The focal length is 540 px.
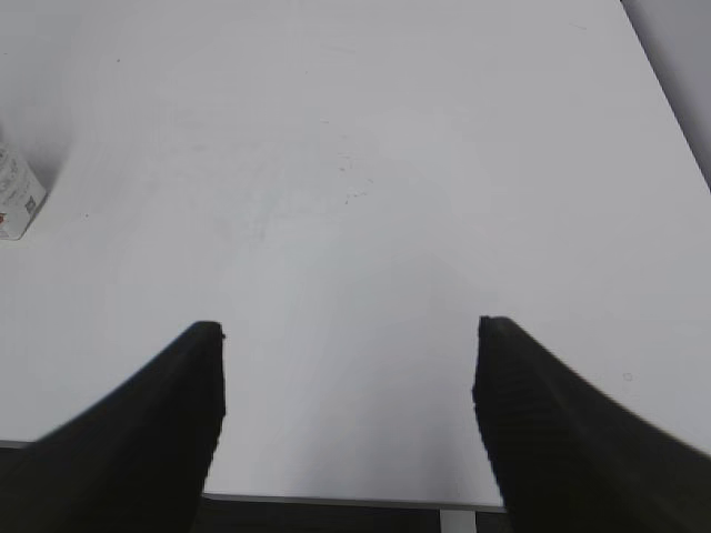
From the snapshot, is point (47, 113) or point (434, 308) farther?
point (47, 113)

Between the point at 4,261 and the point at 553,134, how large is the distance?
1.506 ft

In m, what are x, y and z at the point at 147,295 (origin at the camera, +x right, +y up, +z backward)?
(-0.150, -0.035, -0.389)

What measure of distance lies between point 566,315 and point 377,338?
0.134 m

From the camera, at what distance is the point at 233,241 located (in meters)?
0.421

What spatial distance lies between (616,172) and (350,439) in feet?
1.042

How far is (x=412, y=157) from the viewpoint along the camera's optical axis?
479 mm

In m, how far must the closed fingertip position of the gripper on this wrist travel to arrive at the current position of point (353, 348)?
0.250

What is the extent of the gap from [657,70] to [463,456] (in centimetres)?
47.0

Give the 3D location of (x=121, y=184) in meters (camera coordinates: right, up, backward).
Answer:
(-0.195, 0.051, -0.452)

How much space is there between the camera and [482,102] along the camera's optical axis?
0.519 metres

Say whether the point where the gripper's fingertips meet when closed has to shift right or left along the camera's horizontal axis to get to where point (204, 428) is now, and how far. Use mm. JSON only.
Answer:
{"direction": "left", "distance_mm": 28}

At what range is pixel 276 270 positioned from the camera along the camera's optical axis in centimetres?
40.7

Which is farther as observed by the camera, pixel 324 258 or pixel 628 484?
pixel 324 258

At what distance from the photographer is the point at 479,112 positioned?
511 mm

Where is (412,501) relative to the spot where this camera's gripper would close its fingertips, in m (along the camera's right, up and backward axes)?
(0.032, -0.120, -0.191)

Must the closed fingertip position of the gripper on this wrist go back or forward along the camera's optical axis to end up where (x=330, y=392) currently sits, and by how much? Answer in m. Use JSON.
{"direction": "forward", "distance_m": 0.228}

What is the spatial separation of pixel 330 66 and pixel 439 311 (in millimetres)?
292

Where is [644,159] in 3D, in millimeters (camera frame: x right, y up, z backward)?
(249, 76, -478)

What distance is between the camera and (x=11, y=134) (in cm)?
48.3

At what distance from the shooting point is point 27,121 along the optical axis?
1.615 feet

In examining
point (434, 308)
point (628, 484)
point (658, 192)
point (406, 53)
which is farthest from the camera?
point (406, 53)

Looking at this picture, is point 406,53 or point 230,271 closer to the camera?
point 230,271

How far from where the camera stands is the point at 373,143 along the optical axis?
0.489 metres

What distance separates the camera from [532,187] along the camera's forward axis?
45.7cm

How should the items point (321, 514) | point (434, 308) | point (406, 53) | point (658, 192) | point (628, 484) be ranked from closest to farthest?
point (628, 484)
point (321, 514)
point (434, 308)
point (658, 192)
point (406, 53)

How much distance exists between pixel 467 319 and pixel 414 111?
0.221 m
